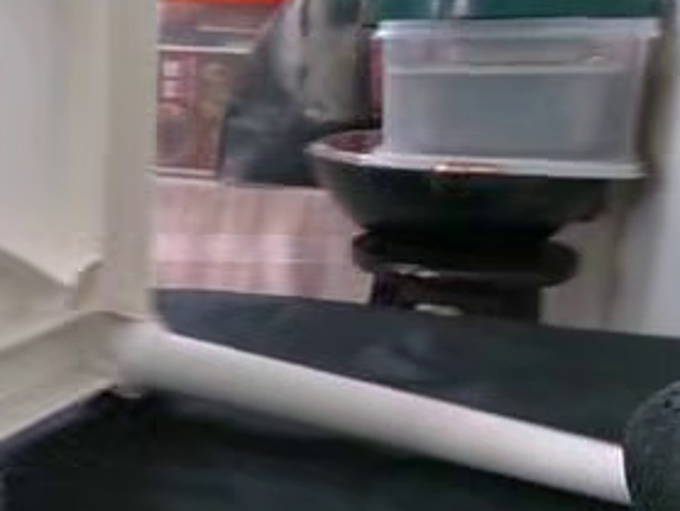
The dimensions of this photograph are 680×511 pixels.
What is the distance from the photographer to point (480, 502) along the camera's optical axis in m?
0.548

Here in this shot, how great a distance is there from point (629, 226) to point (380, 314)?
456 mm

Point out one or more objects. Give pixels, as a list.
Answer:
- lidded container [507,55]

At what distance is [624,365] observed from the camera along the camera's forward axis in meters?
0.844

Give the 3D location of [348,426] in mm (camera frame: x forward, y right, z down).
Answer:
(619, 4, 108)

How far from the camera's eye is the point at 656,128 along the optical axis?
3.700 feet

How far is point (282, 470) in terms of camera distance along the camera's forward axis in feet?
1.845

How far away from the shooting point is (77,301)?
610 mm

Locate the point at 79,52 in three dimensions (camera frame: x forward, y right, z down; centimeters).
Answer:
(55.9, -14.8, -11.4)

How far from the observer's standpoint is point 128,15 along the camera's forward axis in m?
0.584

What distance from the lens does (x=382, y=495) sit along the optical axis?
54.9 centimetres

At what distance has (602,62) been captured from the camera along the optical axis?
1.125 meters

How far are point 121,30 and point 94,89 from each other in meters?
0.038

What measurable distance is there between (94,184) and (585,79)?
68.8cm
